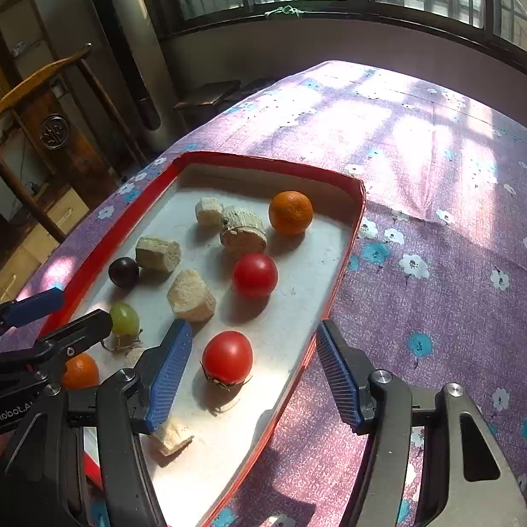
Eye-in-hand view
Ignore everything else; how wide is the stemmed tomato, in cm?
3.1
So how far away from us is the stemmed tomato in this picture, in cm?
14.3
